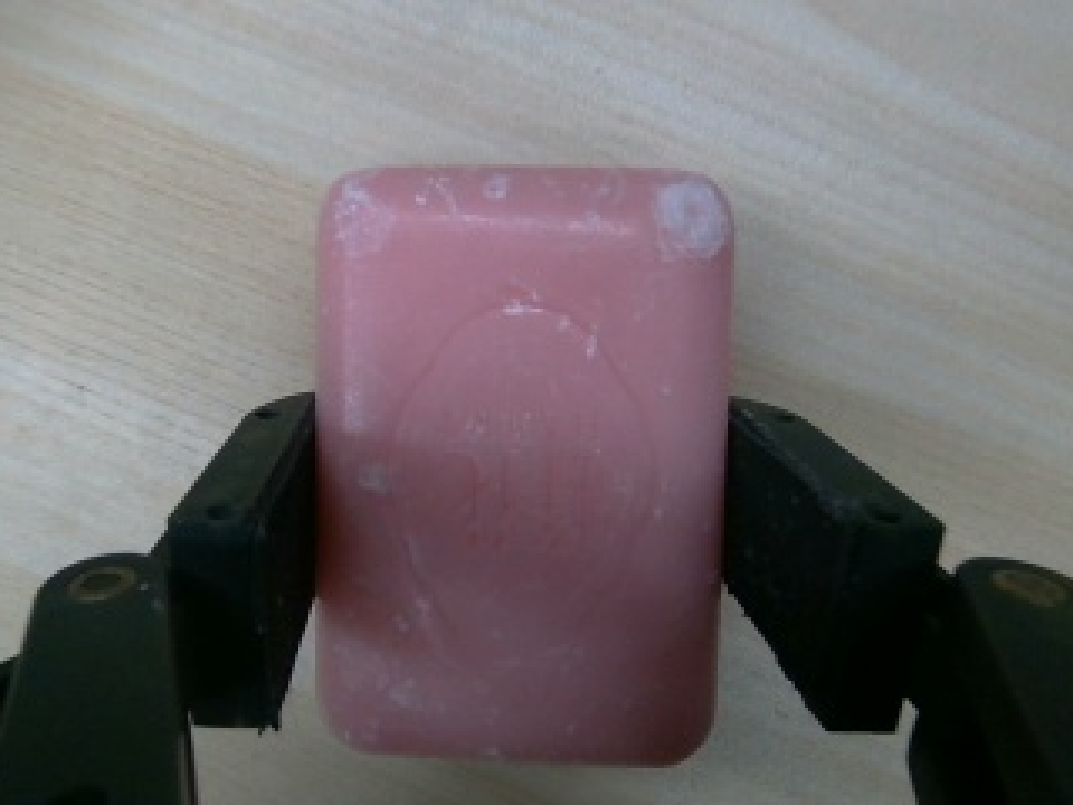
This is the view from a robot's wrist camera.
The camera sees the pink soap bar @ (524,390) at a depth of 77 millimeters.
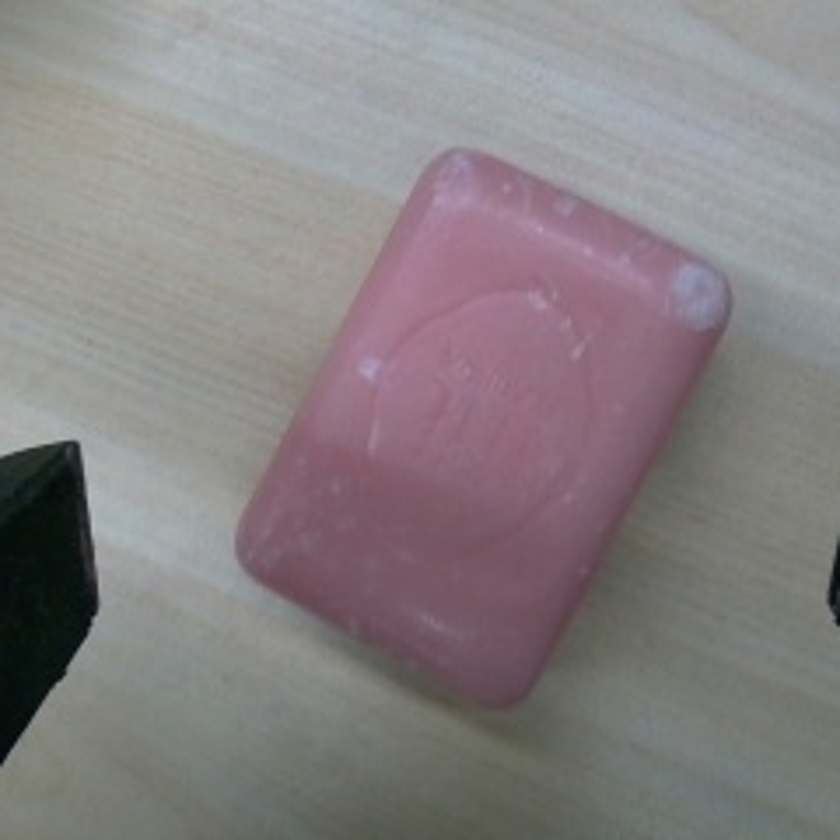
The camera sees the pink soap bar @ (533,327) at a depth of 111 millimeters.
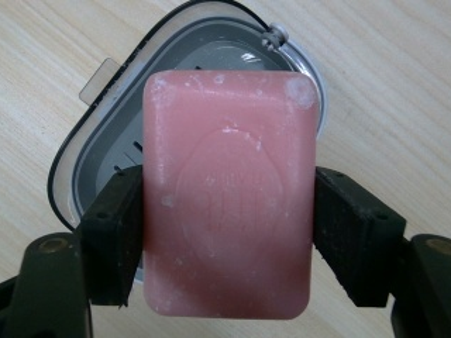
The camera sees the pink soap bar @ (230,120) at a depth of 83 millimeters.
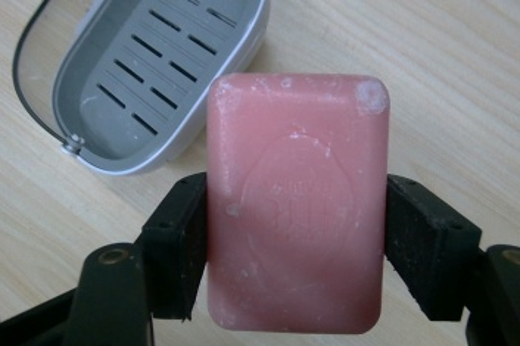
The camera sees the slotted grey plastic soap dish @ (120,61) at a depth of 176 millimeters.
